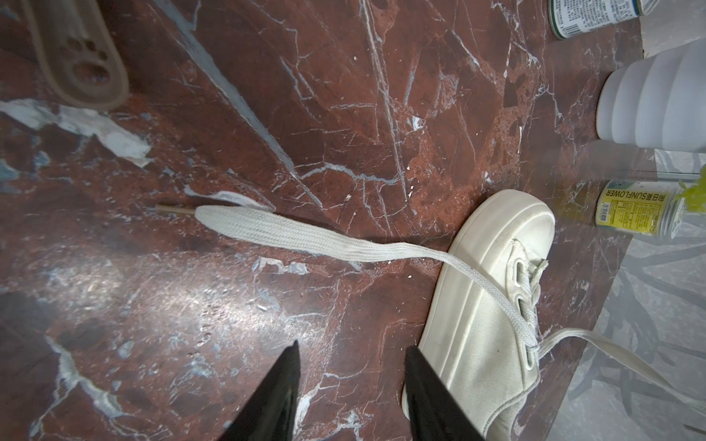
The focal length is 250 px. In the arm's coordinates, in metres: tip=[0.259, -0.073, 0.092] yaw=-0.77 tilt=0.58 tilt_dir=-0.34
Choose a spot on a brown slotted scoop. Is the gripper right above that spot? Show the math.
Brown slotted scoop: pixel (79, 58)
Going straight down, the gripper lands at: (282, 274)
Error right in the picture: about -0.073 m
Error up in the picture: about 0.104 m
Picture right, in the arm's axes = (cos(yaw), sin(yaw)) = (cos(-0.77), sin(-0.77)) = (0.718, -0.696)
Picture up, in the arm's axes = (-sin(yaw), cos(yaw)) = (0.696, 0.718)
Move = error right * picture right + error up * picture up = -0.073 * (0.718, -0.696) + 0.104 * (0.696, 0.718) = (0.020, 0.125) m
Goal = tip + move = (0.259, -0.073) + (0.020, 0.125) = (0.279, 0.052) m
Length of the move = sqrt(0.020^2 + 0.125^2) = 0.127 m
Lined up (within 0.02 m)? 0.127 >= 0.02, so no
